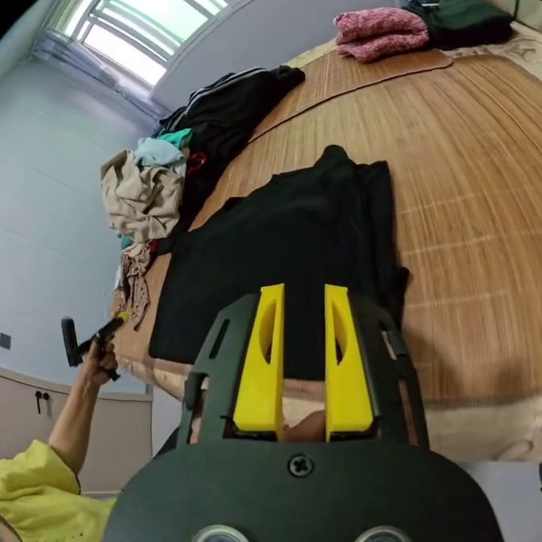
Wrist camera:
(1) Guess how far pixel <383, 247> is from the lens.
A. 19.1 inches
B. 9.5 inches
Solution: B.
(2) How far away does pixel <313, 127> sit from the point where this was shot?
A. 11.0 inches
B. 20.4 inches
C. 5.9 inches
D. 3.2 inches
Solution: B.
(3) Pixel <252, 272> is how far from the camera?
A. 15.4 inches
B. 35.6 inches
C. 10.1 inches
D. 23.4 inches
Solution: A.
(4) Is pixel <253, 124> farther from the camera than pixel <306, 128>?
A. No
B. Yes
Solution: B.
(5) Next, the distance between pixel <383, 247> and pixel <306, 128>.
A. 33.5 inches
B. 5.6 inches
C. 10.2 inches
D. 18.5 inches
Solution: D.
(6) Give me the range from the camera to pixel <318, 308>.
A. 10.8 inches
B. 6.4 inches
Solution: A.
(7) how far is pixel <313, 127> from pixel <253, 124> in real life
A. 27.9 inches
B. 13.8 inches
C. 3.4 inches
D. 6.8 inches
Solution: B.
